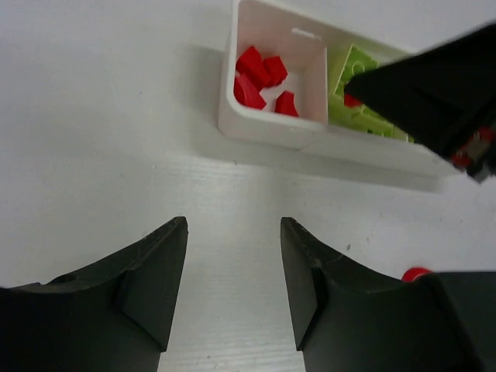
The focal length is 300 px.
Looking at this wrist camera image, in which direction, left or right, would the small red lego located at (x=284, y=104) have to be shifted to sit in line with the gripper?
left
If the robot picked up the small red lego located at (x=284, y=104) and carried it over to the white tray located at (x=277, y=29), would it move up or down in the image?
up
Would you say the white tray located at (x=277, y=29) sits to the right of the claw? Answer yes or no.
Yes.
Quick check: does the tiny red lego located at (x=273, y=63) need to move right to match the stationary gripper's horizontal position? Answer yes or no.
No.
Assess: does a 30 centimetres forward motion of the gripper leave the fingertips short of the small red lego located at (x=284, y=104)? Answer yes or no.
No.
